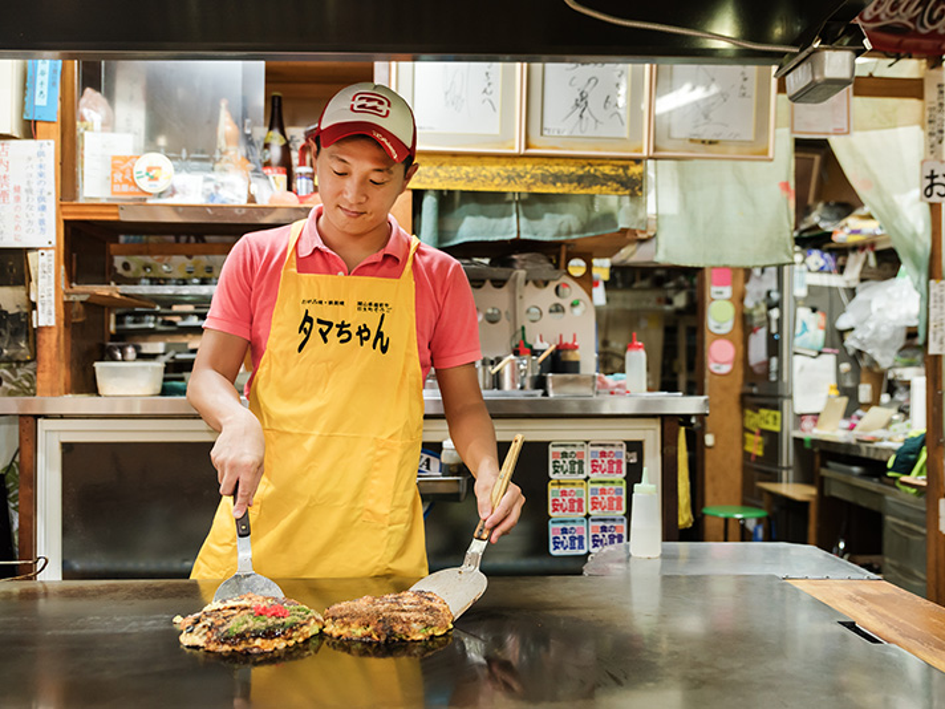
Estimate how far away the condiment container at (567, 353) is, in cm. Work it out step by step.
Endpoints: (574, 332), (574, 373)
True size ≈ 19.2 cm
Size in the image = 373 - 332 = 41 px
Focal length ≈ 840 px
Depth = focal length * true size / size in the image = 840 * 19.2 / 41 = 393.4 cm
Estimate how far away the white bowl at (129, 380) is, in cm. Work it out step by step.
Endpoints: (95, 377), (163, 377)
True size ≈ 27.3 cm
Size in the image = 163 - 95 = 68 px
Depth = focal length * true size / size in the image = 840 * 27.3 / 68 = 337.2 cm
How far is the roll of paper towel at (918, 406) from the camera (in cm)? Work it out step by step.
Endpoints: (918, 376), (917, 429)
True size ≈ 35.9 cm
Size in the image = sqrt((918 - 917)^2 + (429 - 376)^2) = 53 px
Depth = focal length * true size / size in the image = 840 * 35.9 / 53 = 569.0 cm
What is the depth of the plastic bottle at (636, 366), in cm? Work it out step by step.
Endpoints: (635, 332), (636, 393)
True size ≈ 29.5 cm
Size in the image = sqrt((636 - 635)^2 + (393 - 332)^2) = 61 px
Depth = focal length * true size / size in the image = 840 * 29.5 / 61 = 406.2 cm
